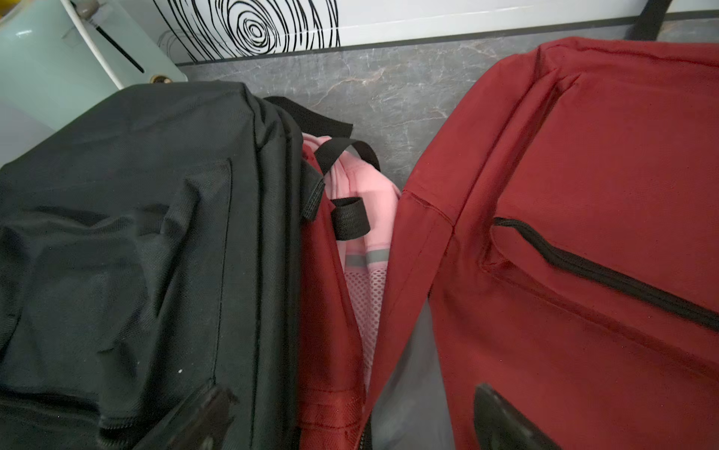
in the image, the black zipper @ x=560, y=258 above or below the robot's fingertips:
above
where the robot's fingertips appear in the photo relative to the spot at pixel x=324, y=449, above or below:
above
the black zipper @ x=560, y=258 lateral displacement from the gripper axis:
154mm right
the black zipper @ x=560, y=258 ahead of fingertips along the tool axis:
97mm
